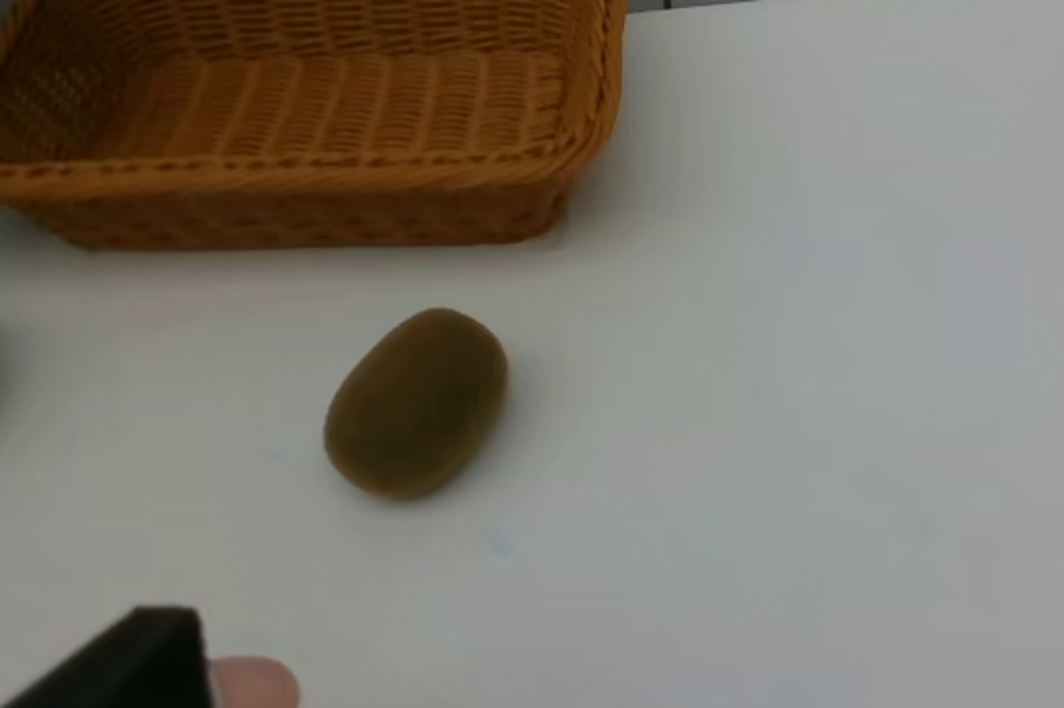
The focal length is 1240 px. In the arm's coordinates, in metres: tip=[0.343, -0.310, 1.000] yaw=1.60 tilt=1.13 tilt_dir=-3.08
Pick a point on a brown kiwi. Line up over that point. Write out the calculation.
Brown kiwi: at (414, 404)
Where the gripper would land: below the picture
Offset right in the picture ≈ -0.077 m
Offset up in the picture ≈ 0.229 m
Picture right, in the arm's axes = (cos(yaw), sin(yaw)) = (cos(1.60), sin(1.60)) = (-0.029, 1.000)
Picture up, in the arm's axes = (-sin(yaw), cos(yaw)) = (-1.000, -0.029)
Move = offset right × picture right + offset up × picture up = -0.077 × (-0.029, 1.000) + 0.229 × (-1.000, -0.029) = (-0.227, -0.084) m
Goal = tip + move = (0.343, -0.310) + (-0.227, -0.084) = (0.116, -0.394) m
Length of the move = √((-0.227)² + (-0.084)²) = 0.242 m
Already lined up (within 0.02 m)? 0.242 ≥ 0.02, so no
